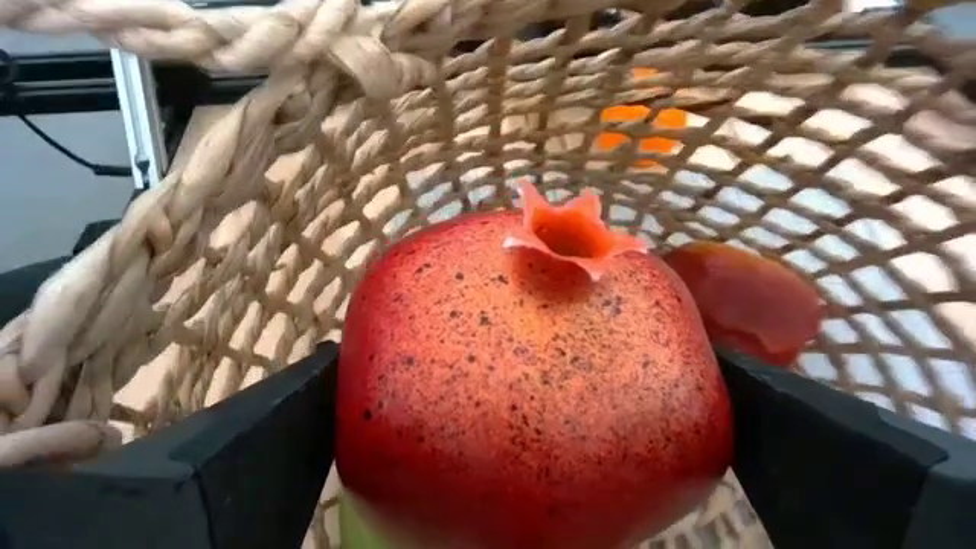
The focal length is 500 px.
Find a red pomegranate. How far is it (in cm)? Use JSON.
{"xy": [532, 383], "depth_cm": 7.6}
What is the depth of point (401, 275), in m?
0.09
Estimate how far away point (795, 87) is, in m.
0.18
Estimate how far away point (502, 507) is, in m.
0.08
